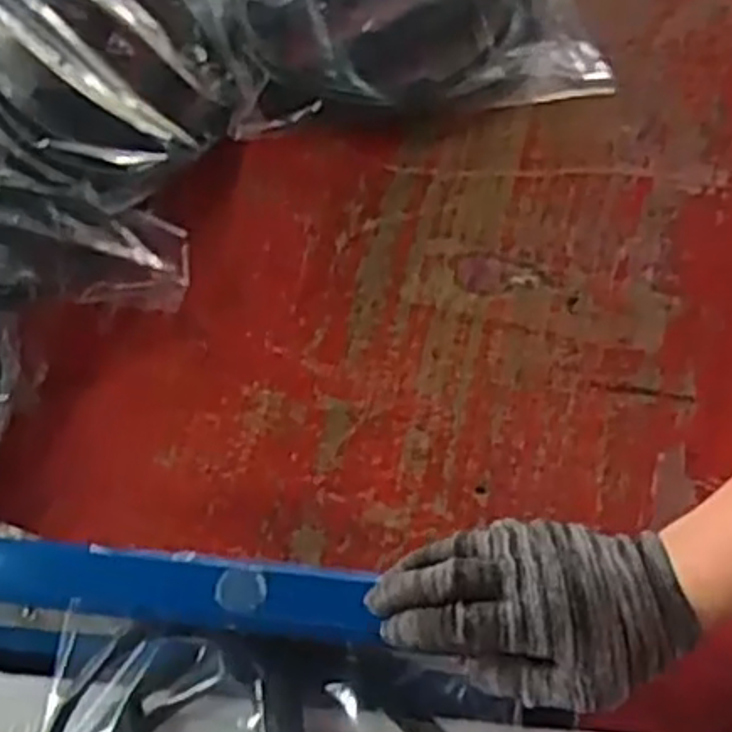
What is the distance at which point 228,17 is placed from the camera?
2.645 ft

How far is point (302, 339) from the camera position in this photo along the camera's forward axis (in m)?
0.714

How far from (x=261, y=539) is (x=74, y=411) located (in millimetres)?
159

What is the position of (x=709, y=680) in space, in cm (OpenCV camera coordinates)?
(20.0, 18.4, 58.5)

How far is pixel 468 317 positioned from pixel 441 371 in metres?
0.045

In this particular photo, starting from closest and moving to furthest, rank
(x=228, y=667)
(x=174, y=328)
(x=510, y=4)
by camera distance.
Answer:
(x=228, y=667) < (x=174, y=328) < (x=510, y=4)

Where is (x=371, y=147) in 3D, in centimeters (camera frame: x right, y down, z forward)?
(0.3, -16.0, 77.3)

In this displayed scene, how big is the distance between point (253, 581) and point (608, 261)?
371 mm

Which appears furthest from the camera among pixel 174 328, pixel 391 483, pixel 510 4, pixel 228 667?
pixel 510 4

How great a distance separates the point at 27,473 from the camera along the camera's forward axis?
0.658 m

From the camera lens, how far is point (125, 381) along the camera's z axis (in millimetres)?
693

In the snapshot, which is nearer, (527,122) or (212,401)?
(212,401)

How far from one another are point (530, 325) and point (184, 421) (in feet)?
0.813

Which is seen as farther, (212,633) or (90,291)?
(90,291)

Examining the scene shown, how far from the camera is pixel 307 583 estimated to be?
50.2cm

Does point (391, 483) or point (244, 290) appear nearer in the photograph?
point (391, 483)

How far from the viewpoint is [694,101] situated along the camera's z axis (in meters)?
0.819

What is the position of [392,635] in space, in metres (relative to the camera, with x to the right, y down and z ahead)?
(0.013, 0.129, 0.474)

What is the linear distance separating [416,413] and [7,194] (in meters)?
0.310

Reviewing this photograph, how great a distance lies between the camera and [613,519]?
64.6 cm

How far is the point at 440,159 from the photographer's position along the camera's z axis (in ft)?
2.545

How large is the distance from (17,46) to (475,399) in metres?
0.408

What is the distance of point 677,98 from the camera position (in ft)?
2.687
